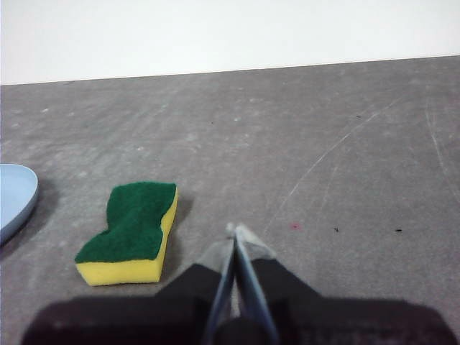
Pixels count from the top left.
is the sponge left of the jaws
Yes or no?

Yes

is the plate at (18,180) left of the jaws
Yes or no?

Yes

Report the sponge's offset above or below the gripper's aim line in the end effector's frame. A rough figure will do. Spell it out.

Down: three inches

5.2 inches forward along the gripper axis — would that still leave it short of the sponge? Yes or no?

No

